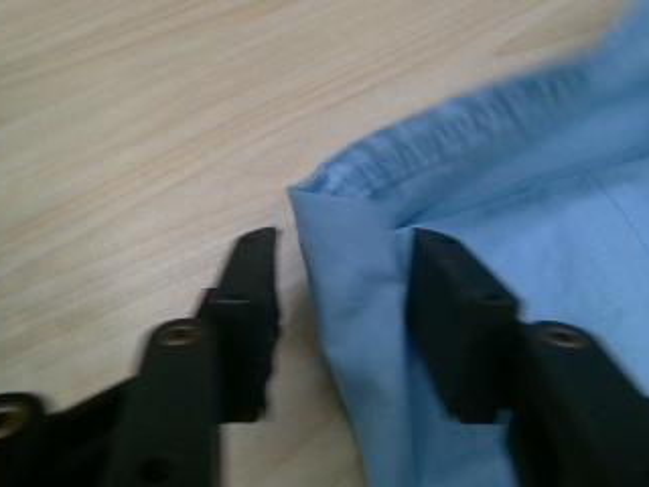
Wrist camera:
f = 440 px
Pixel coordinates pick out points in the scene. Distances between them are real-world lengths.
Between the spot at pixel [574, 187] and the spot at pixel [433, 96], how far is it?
roughly 0.051 metres
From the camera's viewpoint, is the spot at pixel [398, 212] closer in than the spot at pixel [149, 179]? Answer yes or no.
yes
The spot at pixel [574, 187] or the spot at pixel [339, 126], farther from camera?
the spot at pixel [339, 126]
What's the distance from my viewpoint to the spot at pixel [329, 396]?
roughly 0.102 metres
